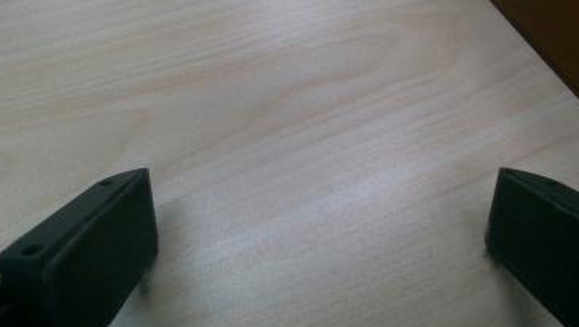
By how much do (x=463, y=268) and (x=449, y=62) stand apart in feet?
0.26

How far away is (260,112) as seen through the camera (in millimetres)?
124

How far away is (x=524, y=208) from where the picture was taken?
7.9cm

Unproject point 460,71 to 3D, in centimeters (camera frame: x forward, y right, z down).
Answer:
(13.4, 6.7, -3.6)

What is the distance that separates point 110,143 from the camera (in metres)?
0.12

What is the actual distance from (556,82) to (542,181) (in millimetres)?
75

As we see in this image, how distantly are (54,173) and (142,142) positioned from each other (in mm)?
30

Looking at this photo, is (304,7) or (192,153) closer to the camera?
(192,153)

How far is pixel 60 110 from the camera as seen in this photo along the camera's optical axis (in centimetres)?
12.1

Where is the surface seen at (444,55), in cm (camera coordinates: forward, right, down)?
(13.7, 6.2, -4.3)

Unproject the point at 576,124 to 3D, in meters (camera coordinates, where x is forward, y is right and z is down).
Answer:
(0.124, 0.104, -0.014)

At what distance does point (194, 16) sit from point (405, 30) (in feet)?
0.29

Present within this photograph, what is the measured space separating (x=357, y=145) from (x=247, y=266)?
5.5 centimetres

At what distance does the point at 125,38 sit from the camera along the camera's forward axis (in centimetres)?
13.6

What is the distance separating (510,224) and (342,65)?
0.08 metres

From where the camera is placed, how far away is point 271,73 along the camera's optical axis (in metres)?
0.13

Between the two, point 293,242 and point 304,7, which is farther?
point 304,7

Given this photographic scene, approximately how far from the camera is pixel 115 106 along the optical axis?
0.405 feet

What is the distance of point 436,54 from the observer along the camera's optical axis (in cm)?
13.7

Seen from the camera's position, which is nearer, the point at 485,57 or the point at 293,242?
the point at 293,242

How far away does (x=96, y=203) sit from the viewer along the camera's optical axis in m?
0.07
